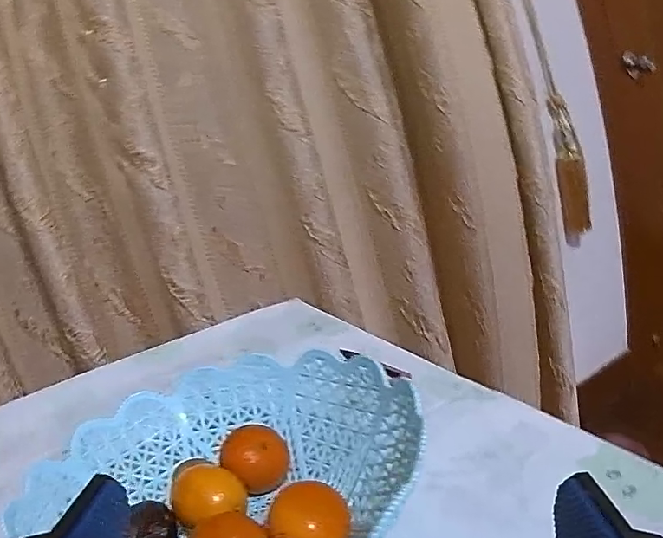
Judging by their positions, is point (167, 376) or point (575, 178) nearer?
point (167, 376)

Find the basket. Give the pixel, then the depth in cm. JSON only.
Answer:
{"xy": [343, 405], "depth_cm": 28.9}

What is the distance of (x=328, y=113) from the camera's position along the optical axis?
2.722 feet

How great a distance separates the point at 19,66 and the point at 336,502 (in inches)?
30.62

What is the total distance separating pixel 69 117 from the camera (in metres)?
0.72

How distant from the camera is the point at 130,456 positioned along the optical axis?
29.5 centimetres

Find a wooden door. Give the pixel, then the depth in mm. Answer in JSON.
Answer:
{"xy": [646, 68], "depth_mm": 1257}

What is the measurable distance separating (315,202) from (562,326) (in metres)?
0.55

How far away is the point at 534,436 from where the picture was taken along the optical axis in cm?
26.6

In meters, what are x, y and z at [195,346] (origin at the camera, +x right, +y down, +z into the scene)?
(-0.142, 0.080, 0.541)

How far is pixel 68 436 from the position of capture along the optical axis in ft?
1.37

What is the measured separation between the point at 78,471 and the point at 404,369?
238 millimetres

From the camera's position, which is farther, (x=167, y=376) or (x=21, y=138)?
(x=21, y=138)

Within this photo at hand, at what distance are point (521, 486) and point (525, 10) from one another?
1.18m

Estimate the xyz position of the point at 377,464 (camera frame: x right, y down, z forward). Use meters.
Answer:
(0.022, 0.095, 0.247)

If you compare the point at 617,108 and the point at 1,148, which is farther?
the point at 617,108

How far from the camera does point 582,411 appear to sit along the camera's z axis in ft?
4.40

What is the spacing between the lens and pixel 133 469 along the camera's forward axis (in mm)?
292

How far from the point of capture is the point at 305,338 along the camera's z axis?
1.633 feet
